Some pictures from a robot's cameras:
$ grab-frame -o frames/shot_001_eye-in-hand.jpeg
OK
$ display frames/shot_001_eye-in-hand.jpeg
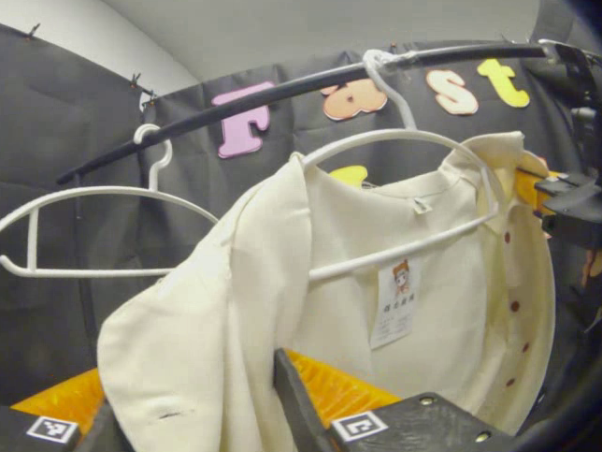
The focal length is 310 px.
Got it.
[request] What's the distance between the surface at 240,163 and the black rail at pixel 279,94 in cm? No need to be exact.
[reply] 79 cm
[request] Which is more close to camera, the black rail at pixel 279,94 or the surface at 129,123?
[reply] the black rail at pixel 279,94
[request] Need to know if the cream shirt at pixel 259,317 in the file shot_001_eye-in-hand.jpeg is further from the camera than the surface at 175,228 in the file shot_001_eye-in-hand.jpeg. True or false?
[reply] false
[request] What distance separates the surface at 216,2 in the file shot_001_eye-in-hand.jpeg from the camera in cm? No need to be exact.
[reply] 154 cm
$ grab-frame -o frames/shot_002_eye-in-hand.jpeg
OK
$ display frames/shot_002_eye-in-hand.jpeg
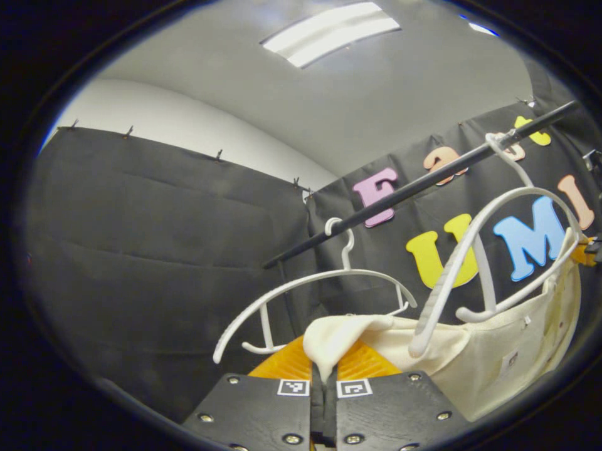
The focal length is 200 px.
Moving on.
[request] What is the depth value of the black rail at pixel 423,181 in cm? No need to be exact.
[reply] 21 cm
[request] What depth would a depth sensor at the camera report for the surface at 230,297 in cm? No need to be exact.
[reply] 70 cm
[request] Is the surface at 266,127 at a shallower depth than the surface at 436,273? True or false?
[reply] false
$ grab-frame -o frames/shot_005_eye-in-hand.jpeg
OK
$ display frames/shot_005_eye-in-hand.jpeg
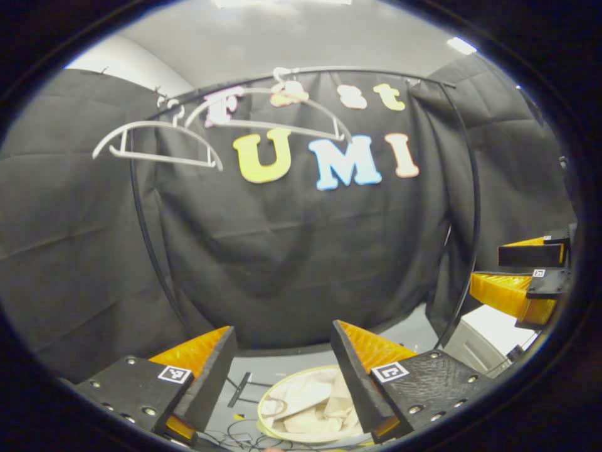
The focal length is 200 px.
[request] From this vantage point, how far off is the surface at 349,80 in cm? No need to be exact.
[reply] 92 cm
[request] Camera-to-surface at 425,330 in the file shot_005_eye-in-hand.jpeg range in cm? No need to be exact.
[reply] 106 cm
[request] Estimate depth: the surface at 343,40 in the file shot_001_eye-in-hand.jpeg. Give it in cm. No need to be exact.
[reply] 216 cm
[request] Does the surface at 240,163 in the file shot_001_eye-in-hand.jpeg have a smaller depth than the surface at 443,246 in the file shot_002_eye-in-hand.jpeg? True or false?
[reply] false
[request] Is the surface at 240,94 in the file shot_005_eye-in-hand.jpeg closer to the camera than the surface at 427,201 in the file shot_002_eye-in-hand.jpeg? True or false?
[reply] false
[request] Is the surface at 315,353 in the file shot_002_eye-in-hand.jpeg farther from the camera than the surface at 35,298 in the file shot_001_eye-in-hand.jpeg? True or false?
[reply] false
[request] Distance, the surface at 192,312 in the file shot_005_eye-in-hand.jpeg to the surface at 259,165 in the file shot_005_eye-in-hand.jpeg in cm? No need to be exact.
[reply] 98 cm
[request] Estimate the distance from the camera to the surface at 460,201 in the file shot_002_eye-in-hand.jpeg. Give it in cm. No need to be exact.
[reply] 70 cm
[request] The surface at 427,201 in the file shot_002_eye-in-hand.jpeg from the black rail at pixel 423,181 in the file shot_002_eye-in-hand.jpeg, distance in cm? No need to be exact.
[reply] 77 cm
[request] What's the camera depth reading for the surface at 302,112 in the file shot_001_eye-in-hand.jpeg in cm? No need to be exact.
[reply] 104 cm
